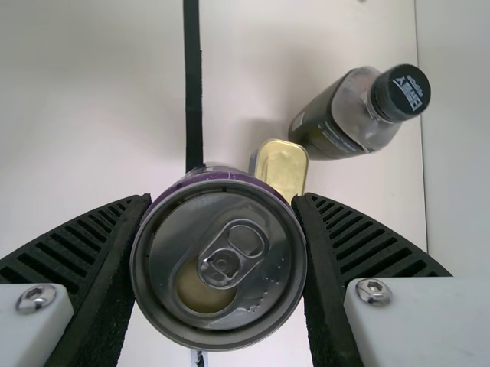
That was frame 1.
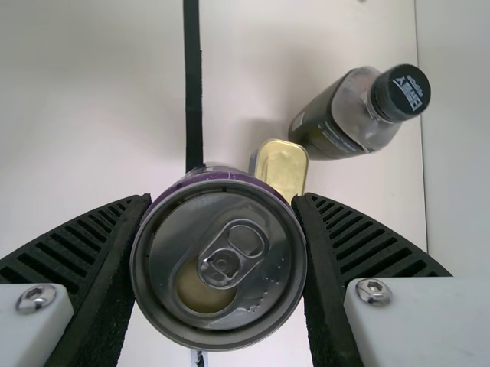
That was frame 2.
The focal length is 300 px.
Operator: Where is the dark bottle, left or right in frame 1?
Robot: Right.
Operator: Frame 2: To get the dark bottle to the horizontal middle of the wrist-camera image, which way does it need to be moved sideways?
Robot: Left.
